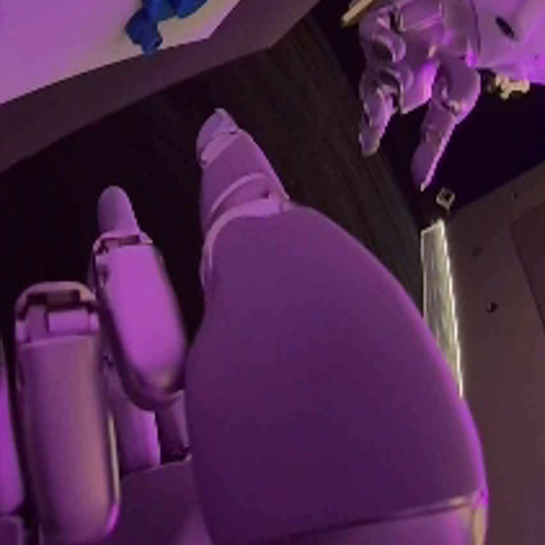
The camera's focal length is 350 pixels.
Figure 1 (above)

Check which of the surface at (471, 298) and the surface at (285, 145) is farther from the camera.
the surface at (471, 298)
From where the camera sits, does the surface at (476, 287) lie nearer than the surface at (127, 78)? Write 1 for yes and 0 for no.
0
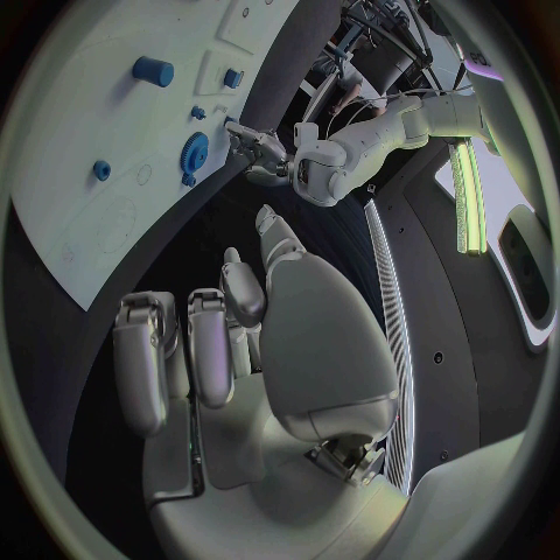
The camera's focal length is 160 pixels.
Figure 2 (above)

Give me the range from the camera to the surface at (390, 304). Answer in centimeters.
141 centimeters
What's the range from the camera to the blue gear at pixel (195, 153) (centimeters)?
20 centimeters
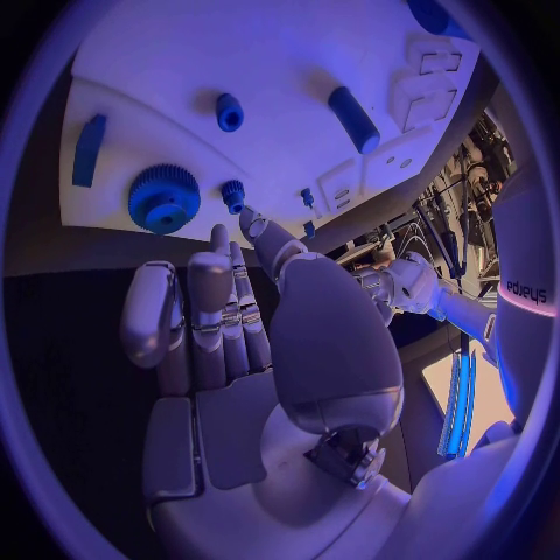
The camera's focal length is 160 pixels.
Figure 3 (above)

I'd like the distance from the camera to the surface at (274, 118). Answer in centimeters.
9 centimeters
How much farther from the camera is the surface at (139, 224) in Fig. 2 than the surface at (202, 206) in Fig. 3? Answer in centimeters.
3 centimeters
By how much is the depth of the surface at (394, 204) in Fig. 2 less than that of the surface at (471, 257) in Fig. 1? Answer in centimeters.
51 centimeters
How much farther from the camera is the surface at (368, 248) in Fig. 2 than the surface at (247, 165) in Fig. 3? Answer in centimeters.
169 centimeters
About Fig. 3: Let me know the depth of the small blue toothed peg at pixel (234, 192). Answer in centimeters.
13 centimeters
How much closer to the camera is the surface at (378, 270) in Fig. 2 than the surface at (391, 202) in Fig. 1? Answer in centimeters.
68 centimeters
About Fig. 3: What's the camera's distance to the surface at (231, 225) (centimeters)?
20 centimeters
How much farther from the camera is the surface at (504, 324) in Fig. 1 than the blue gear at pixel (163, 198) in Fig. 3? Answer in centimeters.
174 centimeters
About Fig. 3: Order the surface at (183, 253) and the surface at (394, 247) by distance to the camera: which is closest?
the surface at (183, 253)
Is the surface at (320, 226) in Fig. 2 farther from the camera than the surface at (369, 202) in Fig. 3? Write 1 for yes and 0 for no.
1
